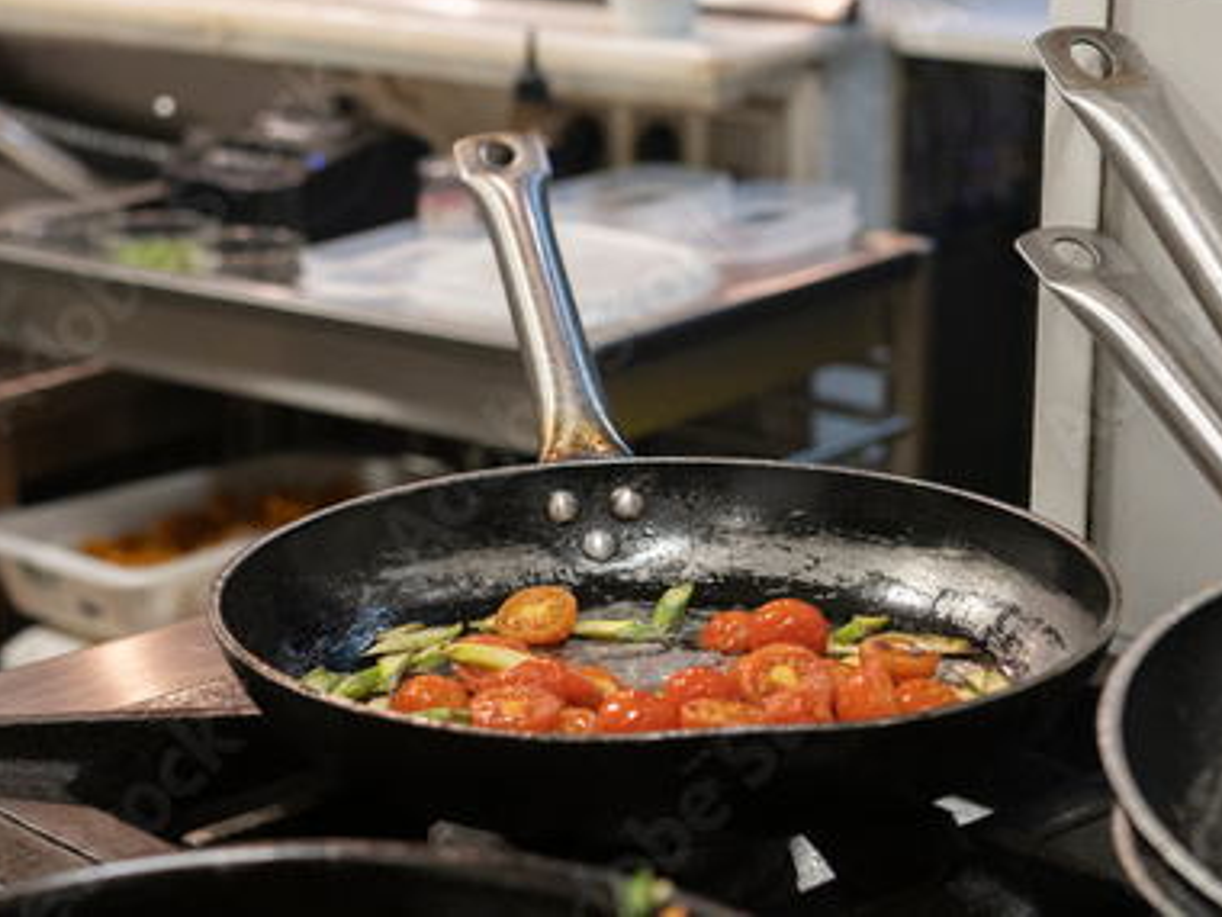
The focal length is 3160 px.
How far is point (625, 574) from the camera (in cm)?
116.8
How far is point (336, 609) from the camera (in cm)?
114.6
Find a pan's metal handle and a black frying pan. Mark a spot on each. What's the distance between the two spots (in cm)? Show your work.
Pan's metal handle: at (538, 294), depth ≈ 115.8 cm
Black frying pan: at (638, 561), depth ≈ 117.0 cm
Gap in the image plane ≈ 10.5 cm
Depth gap = 117.0 − 115.8 = 1.2 cm
Total distance = √(gap in the image plane² + depth gap²) = √(10.5² + 1.2²) = 10.6 cm
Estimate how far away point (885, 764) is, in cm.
101.9
